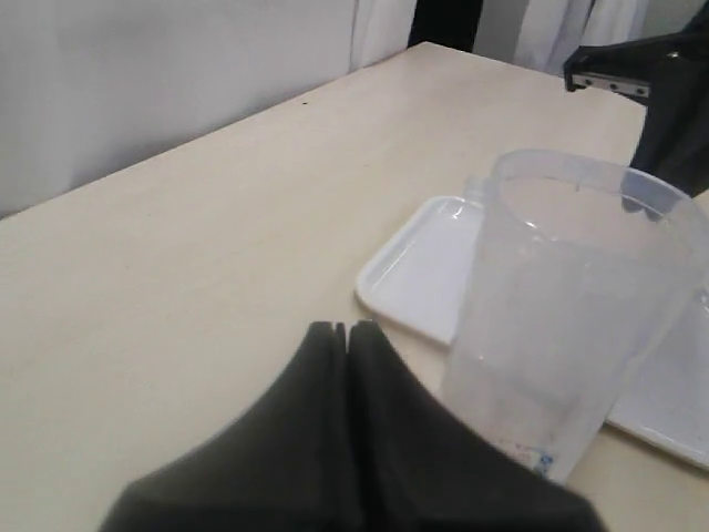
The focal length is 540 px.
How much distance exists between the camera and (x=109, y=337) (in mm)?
333

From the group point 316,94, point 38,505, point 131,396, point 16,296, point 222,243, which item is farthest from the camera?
point 316,94

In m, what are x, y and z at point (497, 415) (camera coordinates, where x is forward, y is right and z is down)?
(0.222, 0.059, 0.071)

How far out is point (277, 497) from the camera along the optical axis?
57mm

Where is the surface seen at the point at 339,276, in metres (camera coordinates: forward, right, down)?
(0.408, -0.010, 0.027)

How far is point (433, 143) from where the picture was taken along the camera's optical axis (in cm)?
63.4

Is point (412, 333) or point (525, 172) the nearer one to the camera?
point (525, 172)

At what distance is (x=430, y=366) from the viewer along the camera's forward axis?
0.344m

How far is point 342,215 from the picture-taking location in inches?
18.92

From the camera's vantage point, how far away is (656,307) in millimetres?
176

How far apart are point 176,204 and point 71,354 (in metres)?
0.173

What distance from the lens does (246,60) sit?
24.39 inches

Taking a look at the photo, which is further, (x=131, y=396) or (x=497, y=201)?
(x=131, y=396)

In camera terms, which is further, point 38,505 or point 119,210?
point 119,210

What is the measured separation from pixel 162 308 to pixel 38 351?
7.3cm

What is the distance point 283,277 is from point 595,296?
0.257 meters

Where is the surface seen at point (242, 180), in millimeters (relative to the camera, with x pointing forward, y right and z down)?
(510, -103, -57)

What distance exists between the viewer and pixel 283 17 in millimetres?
649

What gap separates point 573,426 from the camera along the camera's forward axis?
0.214m

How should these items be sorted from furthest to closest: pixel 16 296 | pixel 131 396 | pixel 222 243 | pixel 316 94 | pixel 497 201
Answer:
1. pixel 316 94
2. pixel 222 243
3. pixel 16 296
4. pixel 131 396
5. pixel 497 201

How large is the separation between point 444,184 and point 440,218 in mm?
73

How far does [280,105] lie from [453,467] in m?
0.644

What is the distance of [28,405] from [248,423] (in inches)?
10.57
